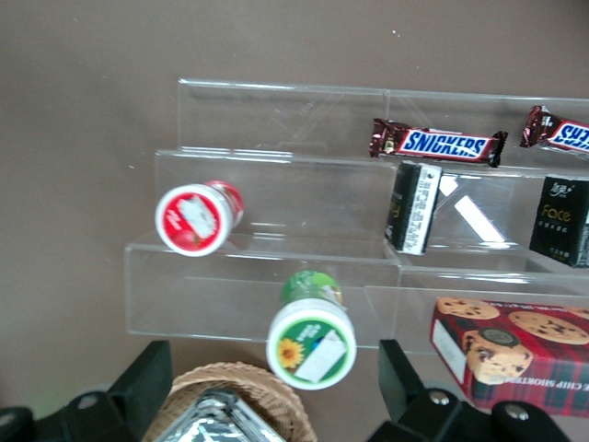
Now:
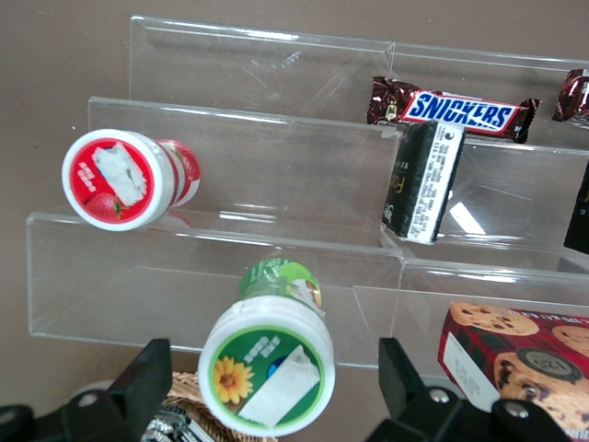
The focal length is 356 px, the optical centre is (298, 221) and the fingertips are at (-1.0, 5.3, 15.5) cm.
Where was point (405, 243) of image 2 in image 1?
[402, 254]
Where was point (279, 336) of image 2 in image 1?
[319, 324]
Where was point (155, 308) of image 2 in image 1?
[219, 310]
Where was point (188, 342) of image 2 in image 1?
[244, 333]
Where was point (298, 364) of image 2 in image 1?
[332, 341]
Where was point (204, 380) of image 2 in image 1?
[272, 354]
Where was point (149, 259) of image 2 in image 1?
[213, 273]
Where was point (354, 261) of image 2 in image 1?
[364, 270]
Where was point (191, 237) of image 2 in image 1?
[245, 257]
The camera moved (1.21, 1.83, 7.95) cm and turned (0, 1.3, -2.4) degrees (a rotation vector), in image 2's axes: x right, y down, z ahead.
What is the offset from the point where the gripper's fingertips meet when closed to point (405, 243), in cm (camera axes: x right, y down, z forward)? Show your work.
Match in image 1: (402, 254)
Lens distortion: small
Without the rotation = (402, 254) rotated by (0, -1.3, 2.4) degrees = (392, 258)
Shift in y = 258 - 243 = 15 px
Pixels from centre = 258 - 221 = 37 px
Depth = (focal length · move down - pixels from centre · move ahead) / shift = (356 · 1.83 - 37 · 7.95) / 15 = (651.48 - 294.15) / 15 = 357.33 / 15 = 23.8 cm
Right of the camera = (x - centre x) · depth / focal length = (405 - 298) · 23.8 / 356 = 7.2 cm
Down from the camera = (y - centre y) · depth / focal length = (243 - 221) · 23.8 / 356 = 1.5 cm
From the fingertips = (right, down, depth) - fingertips = (7.2, 1.5, 23.8) - (-1.0, 5.3, 15.5) = (8.2, -3.8, 8.3) cm
Would closing now pinch that exact spot? no
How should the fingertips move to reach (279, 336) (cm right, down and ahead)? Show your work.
Match in image 1: (319, 324)
Lens distortion: small
Without the rotation = (319, 324) rotated by (0, -1.3, 2.4) degrees = (307, 325)
Shift in x = 307 - 279 = 28 px
Pixels from centre = 307 - 298 = 9 px
Depth = (focal length · move right - pixels from centre · move ahead) / shift = (356 · 1.21 - 9 · 7.95) / 28 = (430.76 - 71.55) / 28 = 359.21 / 28 = 12.8 cm
Right of the camera = (x - centre x) · depth / focal length = (279 - 298) · 12.8 / 356 = -0.7 cm
Down from the camera = (y - centre y) · depth / focal length = (336 - 221) · 12.8 / 356 = 4.1 cm
From the fingertips = (right, down, depth) - fingertips = (-0.7, 4.1, 12.8) - (-1.0, 5.3, 15.5) = (0.3, -1.2, -2.7) cm
Would closing now pinch that exact spot? maybe
